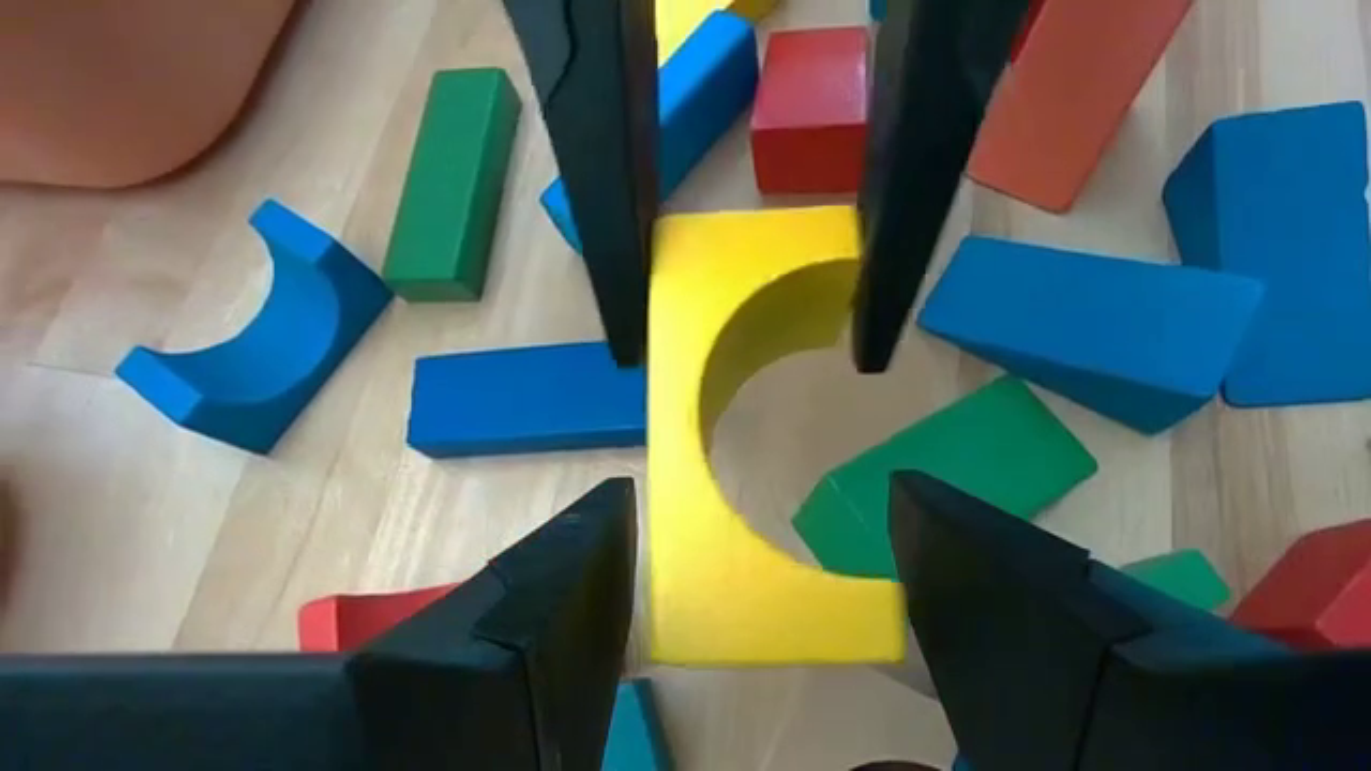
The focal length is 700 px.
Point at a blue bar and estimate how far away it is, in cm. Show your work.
Position in the image: (515, 397)
Edges: (522, 348), (528, 451)
Apparent span = √((528 − 522)² + (451 − 348)²) = 103 px
Physical span ≈ 2.6 cm
Depth = focal length × physical span / apparent span = 700 × 2.6 / 103 = 17.7 cm
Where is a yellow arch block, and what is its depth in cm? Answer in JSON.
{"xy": [678, 450], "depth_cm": 8.4}
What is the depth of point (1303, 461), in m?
0.151
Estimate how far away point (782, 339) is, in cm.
11.4
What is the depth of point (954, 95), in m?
0.081
